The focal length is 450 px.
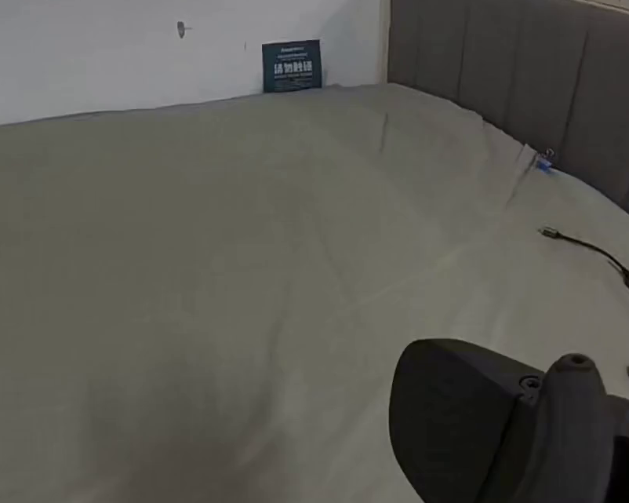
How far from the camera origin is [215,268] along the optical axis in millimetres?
541

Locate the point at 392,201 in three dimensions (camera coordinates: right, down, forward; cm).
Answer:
(11.9, -7.0, 68.1)

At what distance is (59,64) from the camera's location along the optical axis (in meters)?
0.89

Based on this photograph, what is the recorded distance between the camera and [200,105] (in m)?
1.05

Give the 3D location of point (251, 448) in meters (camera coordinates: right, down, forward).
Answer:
(-0.041, 0.171, 0.371)

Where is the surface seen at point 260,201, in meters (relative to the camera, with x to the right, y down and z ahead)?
(-0.080, -0.075, 0.670)

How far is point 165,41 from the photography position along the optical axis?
0.98 meters

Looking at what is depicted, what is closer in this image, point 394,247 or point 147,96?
point 394,247

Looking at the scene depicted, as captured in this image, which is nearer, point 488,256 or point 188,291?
point 188,291

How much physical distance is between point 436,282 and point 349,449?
0.24m

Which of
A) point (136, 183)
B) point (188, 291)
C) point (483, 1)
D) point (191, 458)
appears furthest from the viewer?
point (483, 1)

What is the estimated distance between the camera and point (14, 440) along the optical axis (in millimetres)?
319

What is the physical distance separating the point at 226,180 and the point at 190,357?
35.4 centimetres

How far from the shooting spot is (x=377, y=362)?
0.46 m

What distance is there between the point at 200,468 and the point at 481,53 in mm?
888

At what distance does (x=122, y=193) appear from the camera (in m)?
0.66

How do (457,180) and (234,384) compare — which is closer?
(234,384)

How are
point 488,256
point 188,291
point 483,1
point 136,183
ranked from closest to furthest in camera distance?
point 188,291, point 488,256, point 136,183, point 483,1

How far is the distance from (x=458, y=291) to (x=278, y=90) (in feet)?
2.84

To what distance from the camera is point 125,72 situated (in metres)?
0.98

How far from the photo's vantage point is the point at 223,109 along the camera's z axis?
3.317 feet

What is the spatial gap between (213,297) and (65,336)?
0.556ft

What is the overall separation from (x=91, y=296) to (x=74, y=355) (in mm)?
90
